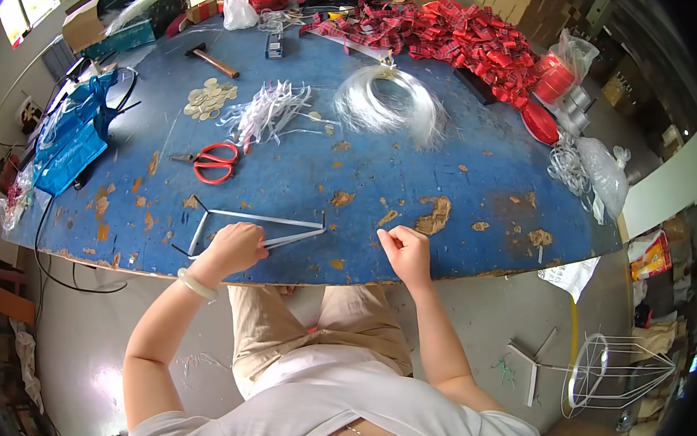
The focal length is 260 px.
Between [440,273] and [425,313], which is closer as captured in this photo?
[425,313]

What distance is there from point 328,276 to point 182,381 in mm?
1001

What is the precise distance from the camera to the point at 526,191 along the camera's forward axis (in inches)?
21.49

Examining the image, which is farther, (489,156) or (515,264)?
(489,156)

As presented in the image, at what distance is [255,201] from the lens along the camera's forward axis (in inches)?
17.38

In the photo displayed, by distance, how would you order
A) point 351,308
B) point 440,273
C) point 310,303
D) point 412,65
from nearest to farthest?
1. point 440,273
2. point 351,308
3. point 412,65
4. point 310,303

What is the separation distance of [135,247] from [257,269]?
0.868 feet

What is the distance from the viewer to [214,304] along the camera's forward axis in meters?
0.962

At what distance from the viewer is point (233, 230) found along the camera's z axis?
0.335 metres

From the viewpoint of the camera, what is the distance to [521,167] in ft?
1.880

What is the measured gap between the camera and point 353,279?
1.380 feet

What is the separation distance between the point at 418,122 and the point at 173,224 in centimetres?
56.2

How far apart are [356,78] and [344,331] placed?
1.984 ft

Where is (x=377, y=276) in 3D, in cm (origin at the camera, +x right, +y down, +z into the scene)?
(5.1, 10.0, 42.8)

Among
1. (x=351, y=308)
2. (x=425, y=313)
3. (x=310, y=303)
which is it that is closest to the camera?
(x=425, y=313)

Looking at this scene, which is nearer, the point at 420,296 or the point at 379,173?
the point at 420,296

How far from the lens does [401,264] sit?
1.263 ft

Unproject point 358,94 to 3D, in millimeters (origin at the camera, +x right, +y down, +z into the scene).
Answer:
(26, -287, 546)

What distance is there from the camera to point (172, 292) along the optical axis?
25.4 cm

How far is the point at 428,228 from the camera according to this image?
0.471m

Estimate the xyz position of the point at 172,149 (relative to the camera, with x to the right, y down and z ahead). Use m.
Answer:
(-0.387, -0.153, 0.451)

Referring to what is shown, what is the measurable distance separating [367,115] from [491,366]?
4.350 feet

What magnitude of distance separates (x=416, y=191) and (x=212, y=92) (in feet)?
1.790
